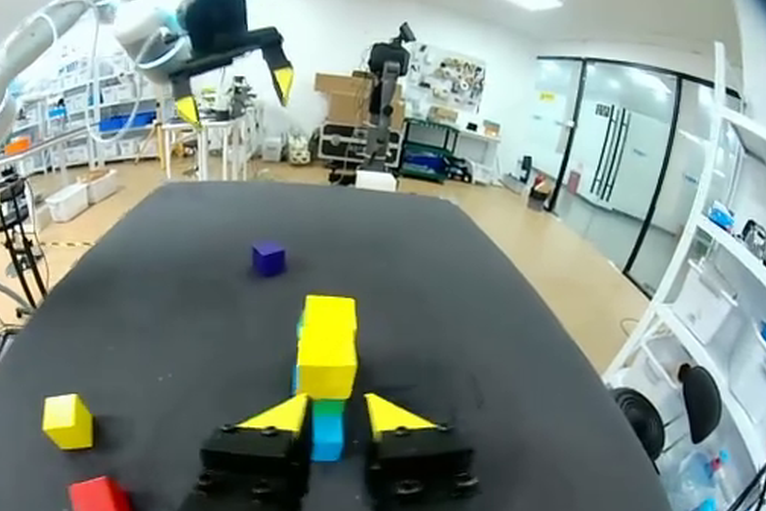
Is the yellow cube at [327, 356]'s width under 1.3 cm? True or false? False.
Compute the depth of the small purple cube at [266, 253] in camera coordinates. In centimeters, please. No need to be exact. About 36 cm.
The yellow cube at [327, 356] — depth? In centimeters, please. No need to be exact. About 17 cm.
